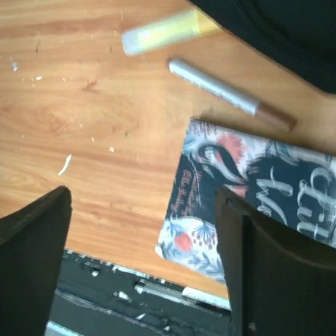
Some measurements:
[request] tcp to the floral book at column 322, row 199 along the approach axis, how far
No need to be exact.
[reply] 5 centimetres
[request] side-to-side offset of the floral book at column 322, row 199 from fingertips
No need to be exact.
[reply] right by 13 centimetres
